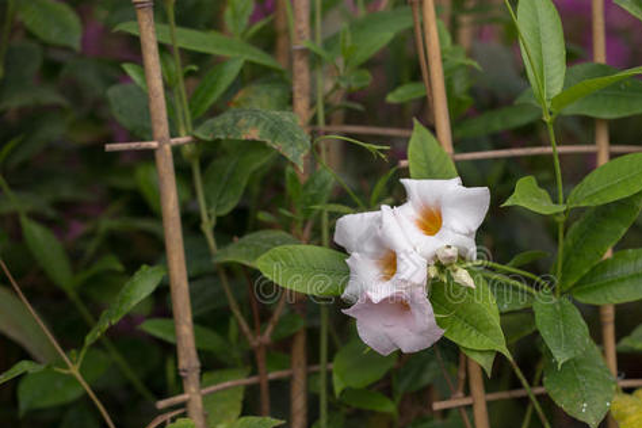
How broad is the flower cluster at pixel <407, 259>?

11.3 centimetres

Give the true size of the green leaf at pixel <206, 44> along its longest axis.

15.0 centimetres

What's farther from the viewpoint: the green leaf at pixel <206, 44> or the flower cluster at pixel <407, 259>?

The green leaf

